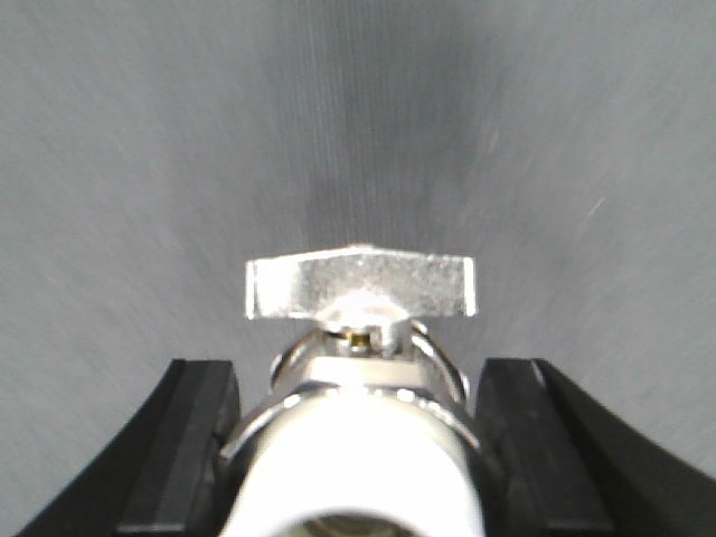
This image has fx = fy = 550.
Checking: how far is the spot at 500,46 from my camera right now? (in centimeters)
22.4
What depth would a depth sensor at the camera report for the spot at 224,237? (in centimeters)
23.7
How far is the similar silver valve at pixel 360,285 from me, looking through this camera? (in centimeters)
12.0
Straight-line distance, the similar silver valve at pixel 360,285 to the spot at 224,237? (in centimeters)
13.1
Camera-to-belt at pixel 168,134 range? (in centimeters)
23.5
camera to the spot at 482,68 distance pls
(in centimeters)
22.6
